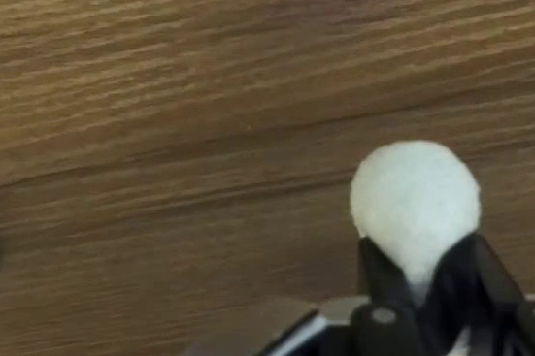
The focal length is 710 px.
> I'd like to know the width of the white ball at (415, 207). Give it in inches. No need to be exact.
1 inch.
